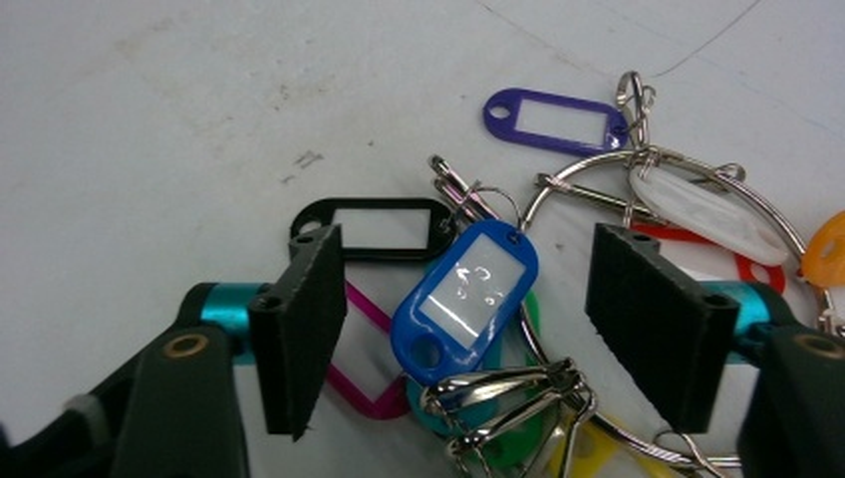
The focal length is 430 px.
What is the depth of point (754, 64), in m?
0.16
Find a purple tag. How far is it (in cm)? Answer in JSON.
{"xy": [553, 120], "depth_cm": 14.4}
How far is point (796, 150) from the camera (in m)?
0.14
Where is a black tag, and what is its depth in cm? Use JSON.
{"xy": [373, 228], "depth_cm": 12.3}
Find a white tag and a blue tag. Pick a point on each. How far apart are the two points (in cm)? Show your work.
White tag: at (704, 214), depth ≈ 12.1 cm
Blue tag: at (463, 299), depth ≈ 10.0 cm
Gap across the image ≈ 7.3 cm
Depth gap = 12.1 − 10.0 = 2.1 cm
Total distance = √(gap across the image² + depth gap²) = √(7.3² + 2.1²) = 7.6 cm
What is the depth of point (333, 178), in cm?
13.7
